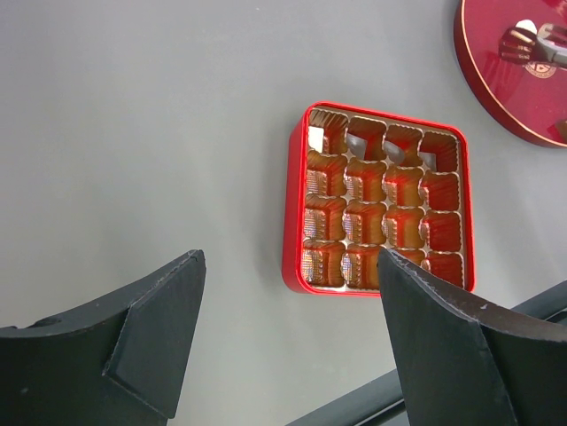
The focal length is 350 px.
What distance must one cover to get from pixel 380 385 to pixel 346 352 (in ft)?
0.17

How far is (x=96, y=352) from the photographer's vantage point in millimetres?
69

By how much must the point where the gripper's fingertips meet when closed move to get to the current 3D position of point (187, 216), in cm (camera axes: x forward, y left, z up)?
(18.7, 9.9, 1.6)

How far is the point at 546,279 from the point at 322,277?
305 millimetres

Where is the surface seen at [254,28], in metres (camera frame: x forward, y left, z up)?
(0.395, 0.038, 0.212)

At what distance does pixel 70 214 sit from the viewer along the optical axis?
30.9 centimetres

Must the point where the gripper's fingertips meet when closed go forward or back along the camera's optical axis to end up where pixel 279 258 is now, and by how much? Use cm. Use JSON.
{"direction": "forward", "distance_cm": 20.3}

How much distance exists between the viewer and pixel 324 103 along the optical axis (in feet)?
1.10

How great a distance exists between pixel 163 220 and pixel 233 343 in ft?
0.44

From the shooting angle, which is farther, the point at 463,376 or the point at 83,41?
the point at 83,41

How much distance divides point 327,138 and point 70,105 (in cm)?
25.6

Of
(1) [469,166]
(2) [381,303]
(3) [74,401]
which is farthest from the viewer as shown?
(1) [469,166]

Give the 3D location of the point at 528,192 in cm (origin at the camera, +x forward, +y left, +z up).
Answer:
(45.4, -31.9, 2.9)

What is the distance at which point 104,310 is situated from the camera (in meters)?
0.08

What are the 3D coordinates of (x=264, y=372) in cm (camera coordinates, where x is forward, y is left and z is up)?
(32.8, 2.3, -15.1)

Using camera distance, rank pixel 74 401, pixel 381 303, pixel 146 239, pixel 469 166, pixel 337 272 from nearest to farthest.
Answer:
1. pixel 74 401
2. pixel 146 239
3. pixel 337 272
4. pixel 381 303
5. pixel 469 166

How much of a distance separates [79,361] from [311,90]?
1.251 ft

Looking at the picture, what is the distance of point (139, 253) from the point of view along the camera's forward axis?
0.32 metres

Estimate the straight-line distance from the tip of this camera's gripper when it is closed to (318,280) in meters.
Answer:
0.21

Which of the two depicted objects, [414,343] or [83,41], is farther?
[83,41]

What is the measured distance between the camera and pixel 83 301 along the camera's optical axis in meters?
0.30

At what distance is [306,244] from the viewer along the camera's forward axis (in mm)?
351

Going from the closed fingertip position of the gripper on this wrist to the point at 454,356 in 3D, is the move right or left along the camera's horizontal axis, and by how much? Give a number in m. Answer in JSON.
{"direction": "right", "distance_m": 0.036}

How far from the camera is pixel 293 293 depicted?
13.74 inches

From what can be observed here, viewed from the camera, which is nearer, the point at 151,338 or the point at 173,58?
the point at 151,338

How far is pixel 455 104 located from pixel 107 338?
0.49 metres

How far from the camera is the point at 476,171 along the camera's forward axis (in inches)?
17.25
